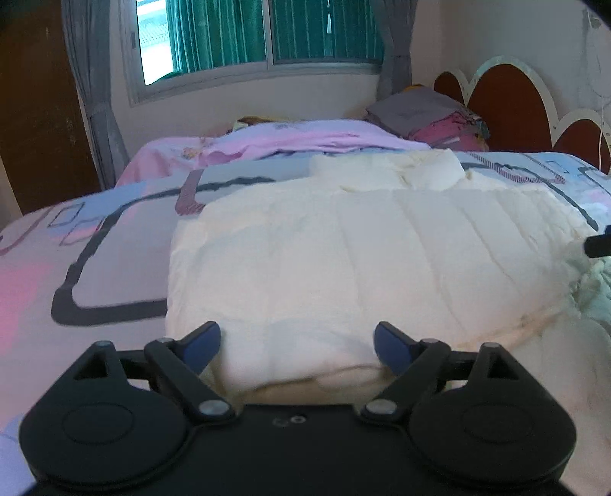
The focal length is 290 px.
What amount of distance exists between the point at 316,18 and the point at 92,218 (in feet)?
5.697

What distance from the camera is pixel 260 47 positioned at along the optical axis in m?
1.350

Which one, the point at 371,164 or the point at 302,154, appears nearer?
the point at 371,164

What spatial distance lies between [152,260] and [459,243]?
0.283m

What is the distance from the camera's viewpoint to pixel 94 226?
330 millimetres

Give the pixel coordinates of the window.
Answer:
(244, 34)

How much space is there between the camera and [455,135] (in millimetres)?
1142

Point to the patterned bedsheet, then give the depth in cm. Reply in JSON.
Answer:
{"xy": [95, 260], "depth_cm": 26.9}

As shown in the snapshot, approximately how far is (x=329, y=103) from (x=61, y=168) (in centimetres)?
179.7

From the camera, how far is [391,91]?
1.545 metres

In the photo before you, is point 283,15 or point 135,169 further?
point 283,15

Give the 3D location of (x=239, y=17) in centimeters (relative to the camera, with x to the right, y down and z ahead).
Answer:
(-35.4, -140.7, 120.0)

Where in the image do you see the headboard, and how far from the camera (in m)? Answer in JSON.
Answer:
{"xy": [508, 107], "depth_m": 1.043}

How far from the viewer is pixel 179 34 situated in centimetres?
117.4

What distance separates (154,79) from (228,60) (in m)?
0.462

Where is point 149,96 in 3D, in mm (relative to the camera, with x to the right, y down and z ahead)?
(-882, -949, 1314)

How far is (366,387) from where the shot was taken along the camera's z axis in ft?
0.456

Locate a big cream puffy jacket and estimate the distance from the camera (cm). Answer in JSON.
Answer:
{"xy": [363, 260], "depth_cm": 19.8}

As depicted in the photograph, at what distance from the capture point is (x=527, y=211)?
22.8 cm

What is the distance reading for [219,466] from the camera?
4.2 centimetres

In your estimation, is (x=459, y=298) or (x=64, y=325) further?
(x=64, y=325)
